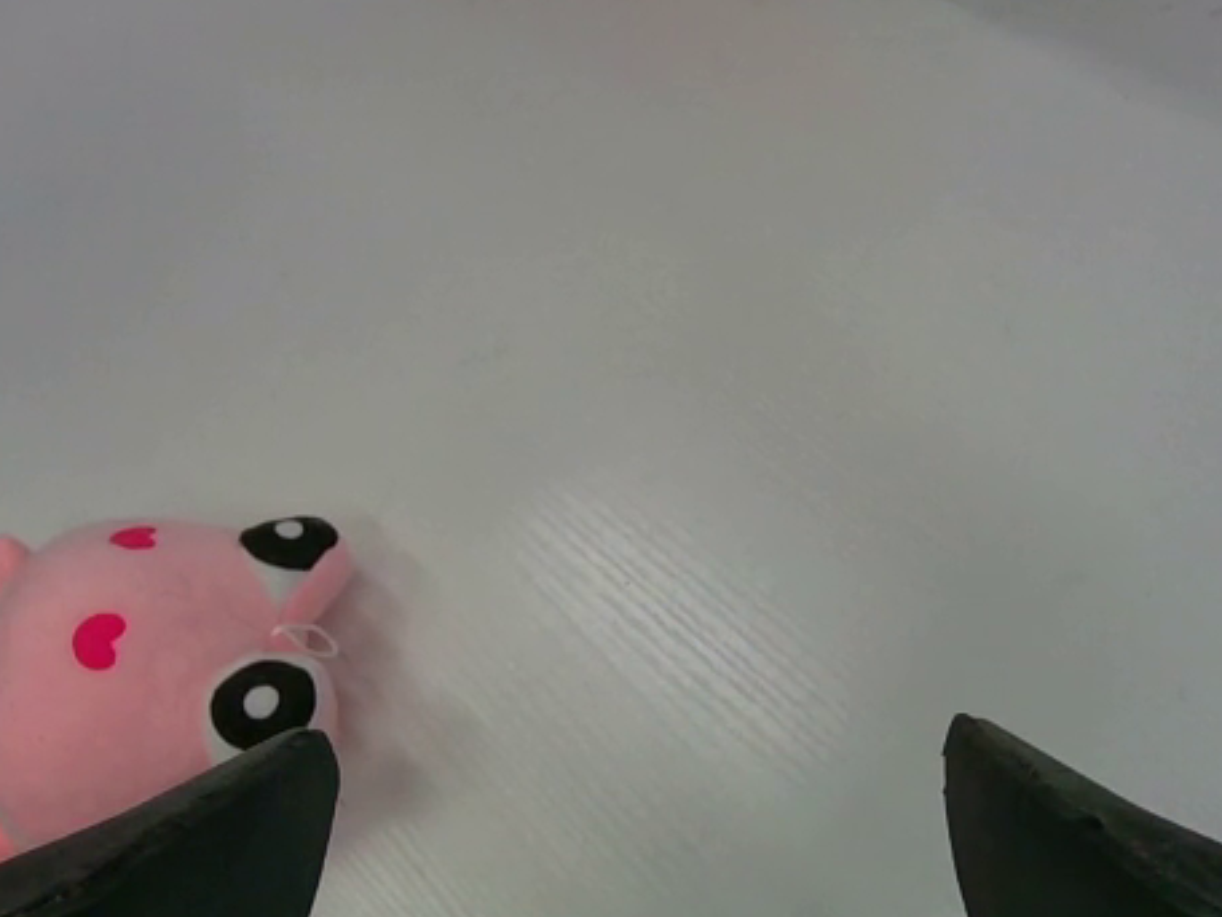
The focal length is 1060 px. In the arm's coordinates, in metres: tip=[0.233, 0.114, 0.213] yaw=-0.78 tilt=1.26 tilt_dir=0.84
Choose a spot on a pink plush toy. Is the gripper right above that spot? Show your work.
Pink plush toy: at (146, 650)
Where the gripper would land: (759, 902)
Error right in the image ~ -0.162 m
Error up in the image ~ 0.063 m
Image right, in the arm's axes = (cos(yaw), sin(yaw)) = (cos(-0.78), sin(-0.78)) = (0.711, -0.703)
Image up, in the arm's axes = (-sin(yaw), cos(yaw)) = (0.703, 0.711)
Move = error right * image right + error up * image up = -0.162 * (0.711, -0.703) + 0.063 * (0.703, 0.711) = (-0.071, 0.159) m
Target = tip + move = (0.233, 0.114) + (-0.071, 0.159) = (0.162, 0.273) m
Distance to move = sqrt((-0.071)**2 + 0.159**2) = 0.174 m
Lined up (within 0.02 m)? 0.174 >= 0.02, so no
